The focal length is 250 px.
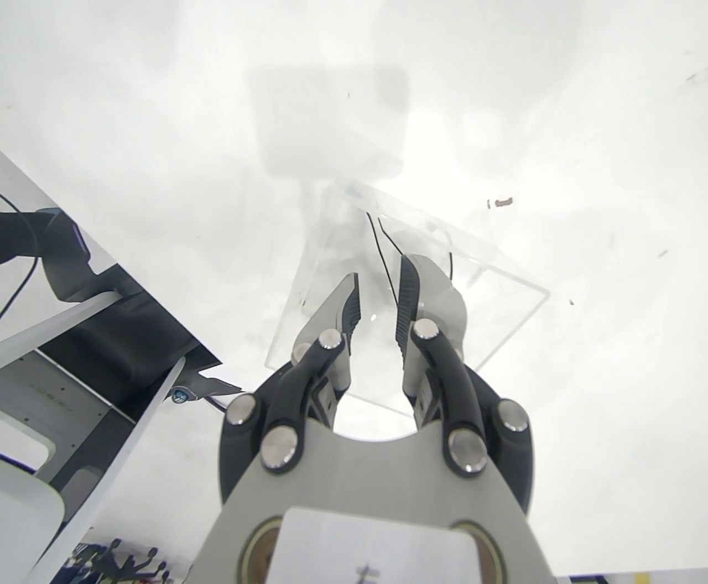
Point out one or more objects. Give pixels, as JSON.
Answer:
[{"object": "zip tie", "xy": [378, 244]}]

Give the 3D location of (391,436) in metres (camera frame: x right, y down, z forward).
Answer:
(0.014, 0.138, 0.208)

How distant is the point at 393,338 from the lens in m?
0.16

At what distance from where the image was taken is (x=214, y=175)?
123 mm

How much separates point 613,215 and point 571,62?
0.235 feet

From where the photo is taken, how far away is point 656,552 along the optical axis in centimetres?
28.3

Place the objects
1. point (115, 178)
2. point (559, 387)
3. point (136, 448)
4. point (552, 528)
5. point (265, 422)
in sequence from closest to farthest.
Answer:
1. point (265, 422)
2. point (115, 178)
3. point (559, 387)
4. point (552, 528)
5. point (136, 448)

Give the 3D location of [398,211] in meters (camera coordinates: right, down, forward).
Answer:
(0.012, -0.031, 0.123)

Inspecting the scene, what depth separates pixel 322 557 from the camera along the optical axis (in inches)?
1.69

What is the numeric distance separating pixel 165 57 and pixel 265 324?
0.14 m

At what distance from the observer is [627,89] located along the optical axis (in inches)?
3.88

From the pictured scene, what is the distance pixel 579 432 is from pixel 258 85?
30.6cm

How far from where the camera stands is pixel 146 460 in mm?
1543

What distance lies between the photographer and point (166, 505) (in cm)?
179.9

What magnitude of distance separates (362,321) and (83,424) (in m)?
0.64

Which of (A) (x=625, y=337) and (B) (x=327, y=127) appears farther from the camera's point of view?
(A) (x=625, y=337)

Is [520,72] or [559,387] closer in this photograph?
[520,72]

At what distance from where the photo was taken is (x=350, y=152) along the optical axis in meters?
0.12
